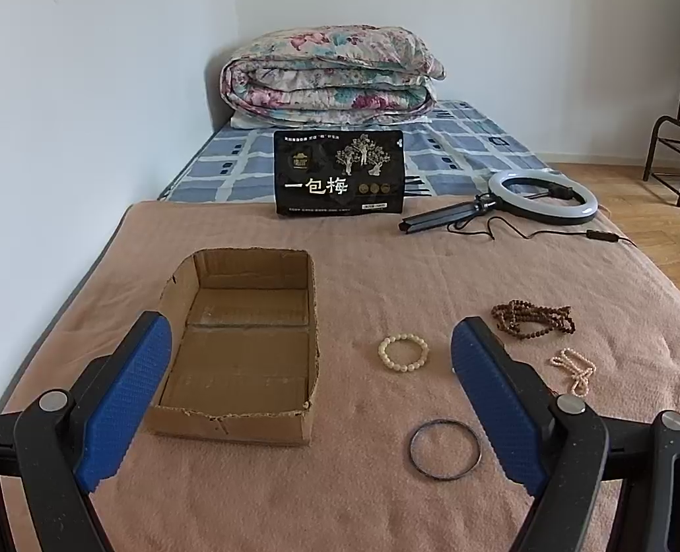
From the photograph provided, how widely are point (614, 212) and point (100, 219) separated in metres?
1.79

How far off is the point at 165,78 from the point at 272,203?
446 millimetres

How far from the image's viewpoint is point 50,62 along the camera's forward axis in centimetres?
41.2

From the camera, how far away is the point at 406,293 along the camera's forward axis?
55.6 cm

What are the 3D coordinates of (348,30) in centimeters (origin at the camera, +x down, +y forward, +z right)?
(-80.2, 116.4, 4.0)

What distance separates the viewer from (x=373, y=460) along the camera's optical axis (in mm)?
352

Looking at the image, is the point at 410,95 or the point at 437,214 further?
the point at 410,95

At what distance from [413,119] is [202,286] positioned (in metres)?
1.04

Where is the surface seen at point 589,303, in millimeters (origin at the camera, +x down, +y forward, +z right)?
(53, 515, 363)

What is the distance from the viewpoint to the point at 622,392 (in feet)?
1.25

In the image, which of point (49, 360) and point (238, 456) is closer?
point (238, 456)

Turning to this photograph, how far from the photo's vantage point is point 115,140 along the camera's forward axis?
25.20 inches

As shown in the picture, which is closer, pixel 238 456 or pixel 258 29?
pixel 238 456

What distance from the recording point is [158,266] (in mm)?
592

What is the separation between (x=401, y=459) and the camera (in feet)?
1.16

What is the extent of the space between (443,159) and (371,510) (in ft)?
3.01

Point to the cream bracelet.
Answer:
(403,353)

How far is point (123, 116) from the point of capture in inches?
25.95
